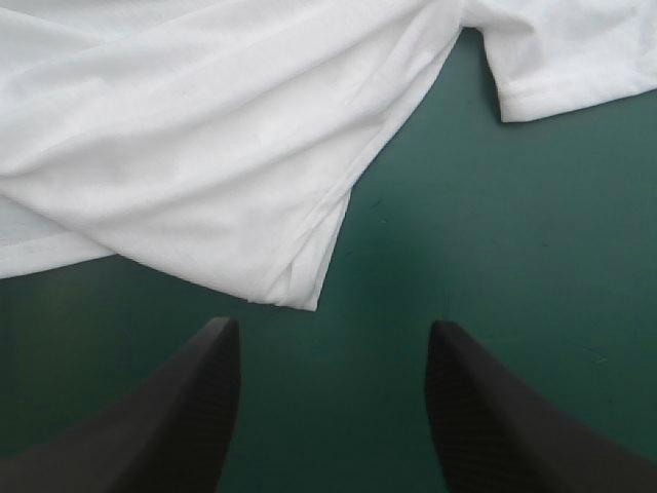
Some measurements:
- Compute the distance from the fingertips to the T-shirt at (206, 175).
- I estimate 15.6 centimeters.
